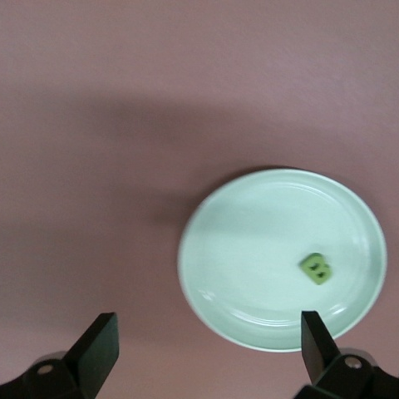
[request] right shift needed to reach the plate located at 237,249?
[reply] yes
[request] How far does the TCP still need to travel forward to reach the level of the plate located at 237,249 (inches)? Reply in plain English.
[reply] Measured along the approach axis, the fingertips are short of the plate located at 237,249 by 6.5 inches.
